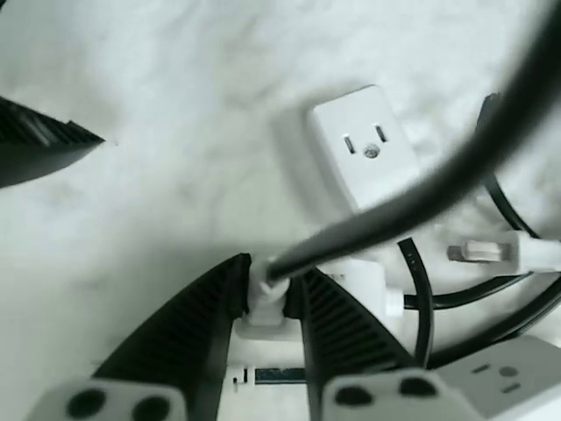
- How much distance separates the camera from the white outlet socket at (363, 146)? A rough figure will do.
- roughly 14 centimetres
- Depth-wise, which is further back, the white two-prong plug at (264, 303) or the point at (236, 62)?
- the point at (236, 62)
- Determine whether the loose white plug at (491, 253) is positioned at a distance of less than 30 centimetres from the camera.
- yes
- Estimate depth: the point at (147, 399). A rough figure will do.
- roughly 7 centimetres
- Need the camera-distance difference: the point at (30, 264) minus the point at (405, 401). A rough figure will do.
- roughly 6 centimetres
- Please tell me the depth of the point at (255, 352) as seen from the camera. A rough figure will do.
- roughly 13 centimetres
